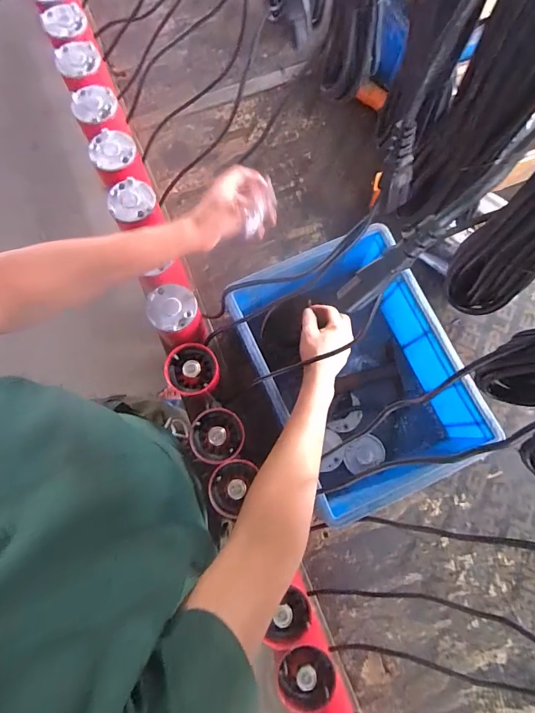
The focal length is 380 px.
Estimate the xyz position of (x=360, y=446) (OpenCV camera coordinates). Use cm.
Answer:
(16.9, 16.3, 68.9)

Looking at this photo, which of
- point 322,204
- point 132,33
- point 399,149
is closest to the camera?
point 399,149

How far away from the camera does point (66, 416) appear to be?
39.5cm

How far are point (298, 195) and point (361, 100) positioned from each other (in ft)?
0.89

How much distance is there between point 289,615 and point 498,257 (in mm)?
495

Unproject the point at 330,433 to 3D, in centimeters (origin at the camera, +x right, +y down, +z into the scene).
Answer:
(11.7, 14.2, 70.1)

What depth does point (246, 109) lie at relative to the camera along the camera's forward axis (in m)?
0.86

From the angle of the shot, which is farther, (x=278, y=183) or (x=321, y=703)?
(x=278, y=183)

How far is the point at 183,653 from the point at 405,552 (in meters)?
0.53

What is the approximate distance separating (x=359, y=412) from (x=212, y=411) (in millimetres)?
287

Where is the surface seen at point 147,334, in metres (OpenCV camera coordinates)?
(-0.496, -0.090, 1.571)

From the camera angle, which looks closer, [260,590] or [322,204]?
[260,590]

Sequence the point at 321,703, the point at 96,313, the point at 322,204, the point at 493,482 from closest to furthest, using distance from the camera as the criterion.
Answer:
the point at 321,703
the point at 493,482
the point at 322,204
the point at 96,313

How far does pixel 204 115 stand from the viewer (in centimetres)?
85.9

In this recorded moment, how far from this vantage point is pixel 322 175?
831mm

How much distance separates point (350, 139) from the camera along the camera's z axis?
2.785 feet

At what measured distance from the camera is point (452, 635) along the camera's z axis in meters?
0.66

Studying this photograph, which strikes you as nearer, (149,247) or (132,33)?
(149,247)

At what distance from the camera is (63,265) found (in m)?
0.44

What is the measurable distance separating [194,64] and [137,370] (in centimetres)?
103.6

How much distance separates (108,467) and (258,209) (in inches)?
16.44

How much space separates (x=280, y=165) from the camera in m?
0.84

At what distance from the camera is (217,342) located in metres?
0.75
